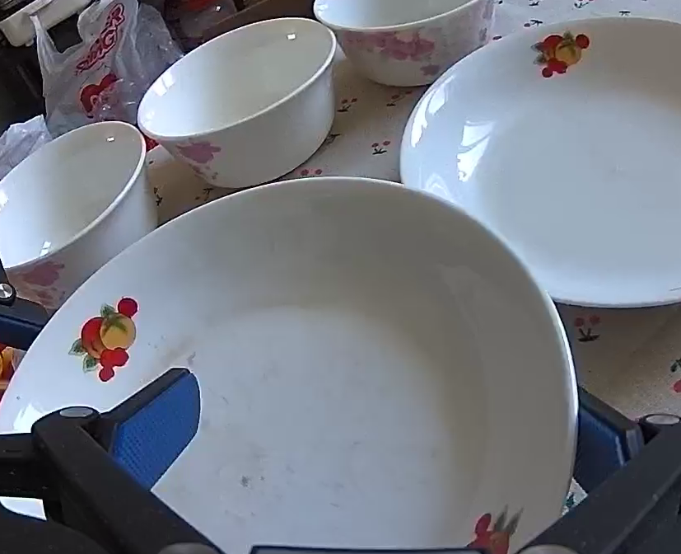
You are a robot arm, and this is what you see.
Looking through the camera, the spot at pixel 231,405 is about 180 mm away.
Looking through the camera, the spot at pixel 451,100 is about 282 mm away.
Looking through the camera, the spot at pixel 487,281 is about 153 mm away.
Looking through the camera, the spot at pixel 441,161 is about 266 mm away.
